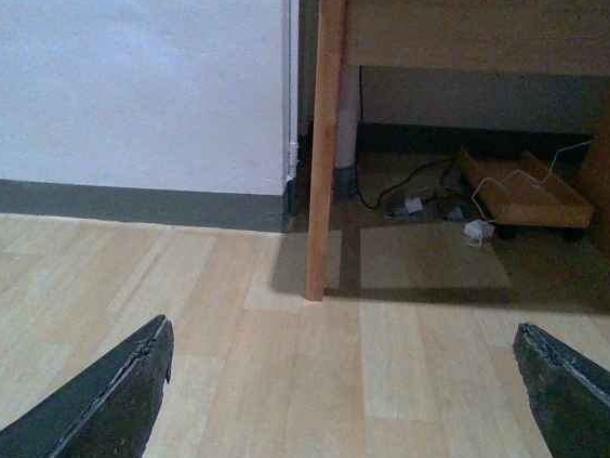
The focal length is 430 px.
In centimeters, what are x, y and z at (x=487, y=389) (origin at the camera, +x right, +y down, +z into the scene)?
(31.4, 27.5, 72.9)

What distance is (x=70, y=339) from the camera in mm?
807

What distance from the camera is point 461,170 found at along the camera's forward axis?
4.781 ft

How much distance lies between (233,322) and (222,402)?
0.636 ft

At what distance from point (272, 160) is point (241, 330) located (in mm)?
435

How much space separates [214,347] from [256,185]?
448mm

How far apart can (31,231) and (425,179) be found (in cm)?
120.9

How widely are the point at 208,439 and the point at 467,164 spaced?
116.7cm

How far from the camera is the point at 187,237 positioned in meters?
1.123

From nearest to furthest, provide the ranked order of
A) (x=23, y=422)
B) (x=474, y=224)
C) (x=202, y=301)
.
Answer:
(x=23, y=422) < (x=202, y=301) < (x=474, y=224)

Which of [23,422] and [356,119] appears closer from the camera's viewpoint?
[23,422]

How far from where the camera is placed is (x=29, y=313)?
0.866 m

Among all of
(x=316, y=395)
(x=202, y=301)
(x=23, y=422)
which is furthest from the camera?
(x=202, y=301)

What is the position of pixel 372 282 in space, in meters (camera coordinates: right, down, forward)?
(0.156, 0.123, 0.997)

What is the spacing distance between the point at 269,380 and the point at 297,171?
63.9cm

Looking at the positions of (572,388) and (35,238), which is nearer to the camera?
(572,388)

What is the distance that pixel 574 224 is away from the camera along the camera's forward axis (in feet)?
3.756

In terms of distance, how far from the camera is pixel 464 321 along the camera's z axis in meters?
0.886

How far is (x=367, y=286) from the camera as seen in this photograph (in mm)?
984

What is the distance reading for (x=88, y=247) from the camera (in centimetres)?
107.6

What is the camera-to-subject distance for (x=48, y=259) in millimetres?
1027

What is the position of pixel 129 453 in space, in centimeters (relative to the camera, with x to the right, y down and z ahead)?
(-3.4, 4.3, 8.1)

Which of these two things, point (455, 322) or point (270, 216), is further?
point (270, 216)
